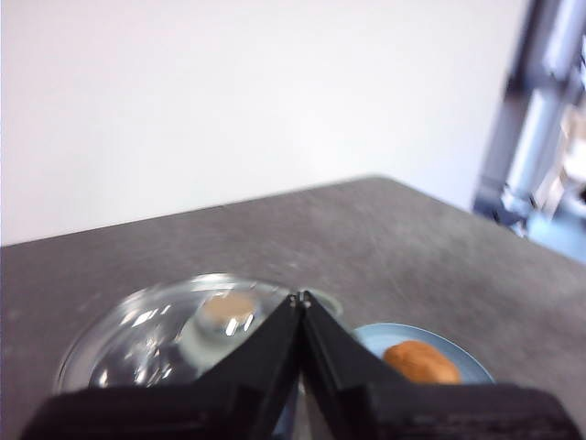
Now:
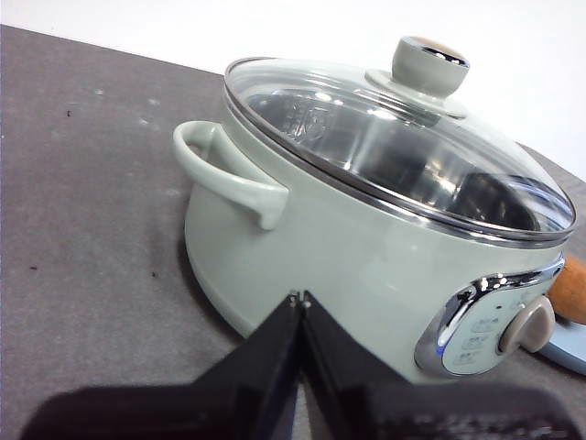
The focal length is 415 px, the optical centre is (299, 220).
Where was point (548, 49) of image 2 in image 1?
[366, 103]
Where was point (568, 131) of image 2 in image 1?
[409, 153]
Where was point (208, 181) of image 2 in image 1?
out of view
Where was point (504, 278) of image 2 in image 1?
out of view
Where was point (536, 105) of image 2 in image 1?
[375, 145]
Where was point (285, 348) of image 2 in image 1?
on the gripper
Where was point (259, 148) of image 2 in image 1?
out of view
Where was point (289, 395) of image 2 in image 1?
on the gripper
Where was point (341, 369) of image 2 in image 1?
on the gripper
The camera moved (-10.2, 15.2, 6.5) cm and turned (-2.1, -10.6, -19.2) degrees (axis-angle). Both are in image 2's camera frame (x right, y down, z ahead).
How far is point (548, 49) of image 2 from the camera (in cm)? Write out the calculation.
Same point in image 1: (366, 103)
Lens distortion: small
Without the rotation = (366, 103) rotated by (2.1, 10.6, 19.2) degrees = (489, 123)
Shift in y = 123 - 49 = 74 px
Pixels from centre = 123 - 220 = -97 px
Depth = (focal length × move down - pixels from centre × move ahead) / shift = (415 × 15.2 - (-97) × 6.5) / 74 = (6308 - (-630.5)) / 74 = 6938.5 / 74 = 93.8 cm
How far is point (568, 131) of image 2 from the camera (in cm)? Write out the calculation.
Same point in image 1: (409, 153)
Lens distortion: small
Without the rotation = (409, 153) rotated by (2.1, 10.6, 19.2) degrees = (516, 189)
Shift in y = 189 - 131 = 58 px
Pixels from centre = 189 - 220 = -31 px
Depth = (focal length × move down - pixels from centre × move ahead) / shift = (415 × 15.2 - (-31) × 6.5) / 58 = (6308 - (-201.5)) / 58 = 6509.5 / 58 = 112.2 cm
